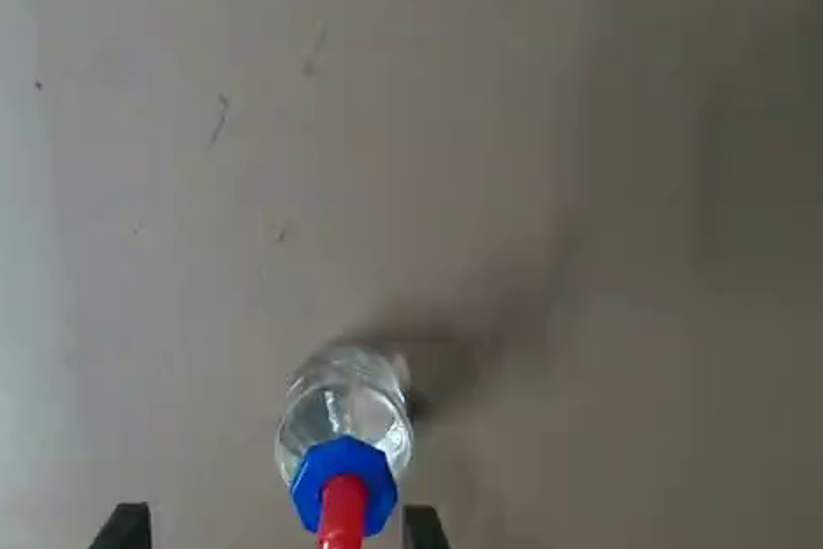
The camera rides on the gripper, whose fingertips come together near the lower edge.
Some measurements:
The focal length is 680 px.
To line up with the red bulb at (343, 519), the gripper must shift right.
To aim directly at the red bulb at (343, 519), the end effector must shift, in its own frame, down.
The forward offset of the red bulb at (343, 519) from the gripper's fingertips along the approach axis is 0.05 metres.
